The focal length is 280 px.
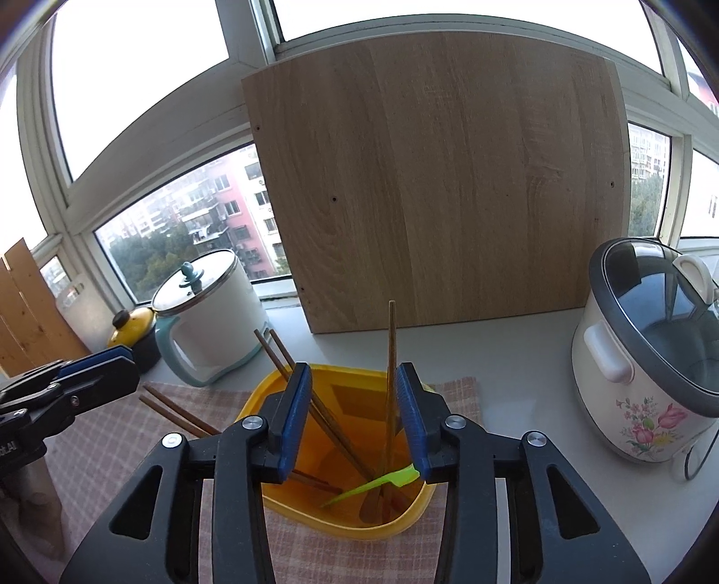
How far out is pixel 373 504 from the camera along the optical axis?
0.673 ft

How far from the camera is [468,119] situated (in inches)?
10.09

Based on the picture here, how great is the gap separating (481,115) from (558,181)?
5.32 inches

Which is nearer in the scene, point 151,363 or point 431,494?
point 431,494

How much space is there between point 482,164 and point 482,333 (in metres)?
0.235

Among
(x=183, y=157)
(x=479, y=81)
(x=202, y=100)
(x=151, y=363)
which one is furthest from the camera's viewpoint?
(x=151, y=363)

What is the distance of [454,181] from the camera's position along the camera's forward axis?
300 mm

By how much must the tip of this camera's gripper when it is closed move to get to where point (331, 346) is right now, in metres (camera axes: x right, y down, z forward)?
(-0.037, 0.037, 0.296)

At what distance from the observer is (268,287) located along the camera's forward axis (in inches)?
22.44

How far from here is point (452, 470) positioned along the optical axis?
66mm

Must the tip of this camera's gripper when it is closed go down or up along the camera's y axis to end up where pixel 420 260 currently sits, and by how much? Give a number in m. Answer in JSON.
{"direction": "up", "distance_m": 0.088}

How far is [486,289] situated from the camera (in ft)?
1.199

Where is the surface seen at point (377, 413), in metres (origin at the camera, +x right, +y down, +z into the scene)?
(0.020, 0.099, 0.226)

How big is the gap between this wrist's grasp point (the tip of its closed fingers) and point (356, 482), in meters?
0.195

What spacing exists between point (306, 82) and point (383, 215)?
20.3cm

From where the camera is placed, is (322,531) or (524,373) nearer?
(322,531)

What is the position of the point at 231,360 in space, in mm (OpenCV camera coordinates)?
(-197, 97, 403)

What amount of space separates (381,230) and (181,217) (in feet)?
1.477

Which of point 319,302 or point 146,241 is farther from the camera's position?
point 146,241

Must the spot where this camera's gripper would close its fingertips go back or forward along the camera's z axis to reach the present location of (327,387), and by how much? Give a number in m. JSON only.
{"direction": "forward", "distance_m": 0.093}

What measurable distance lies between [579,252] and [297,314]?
1.620 feet

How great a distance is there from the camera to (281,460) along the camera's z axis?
69 millimetres

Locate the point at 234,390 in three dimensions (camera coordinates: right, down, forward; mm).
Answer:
(-188, 142, 387)

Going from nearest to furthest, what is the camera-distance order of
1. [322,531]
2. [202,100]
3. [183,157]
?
[322,531] → [202,100] → [183,157]

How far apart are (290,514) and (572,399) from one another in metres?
0.332

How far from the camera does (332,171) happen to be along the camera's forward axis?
1.045 feet

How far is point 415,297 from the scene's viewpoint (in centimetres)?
39.0
